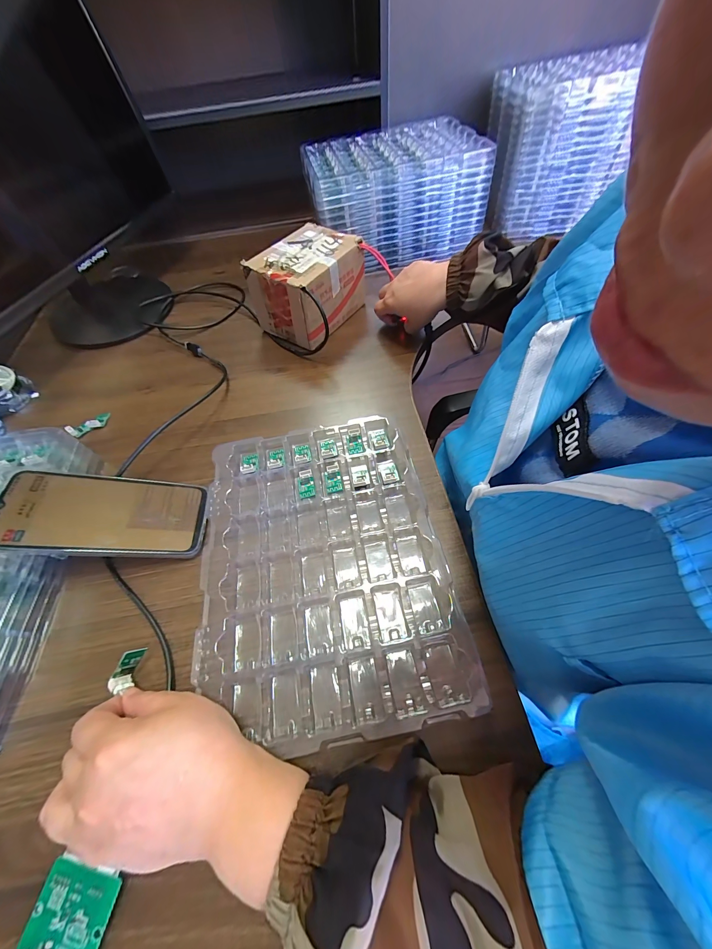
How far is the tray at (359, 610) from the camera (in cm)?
28.7
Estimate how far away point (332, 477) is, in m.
0.331
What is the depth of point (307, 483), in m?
0.326
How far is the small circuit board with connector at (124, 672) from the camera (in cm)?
23.8
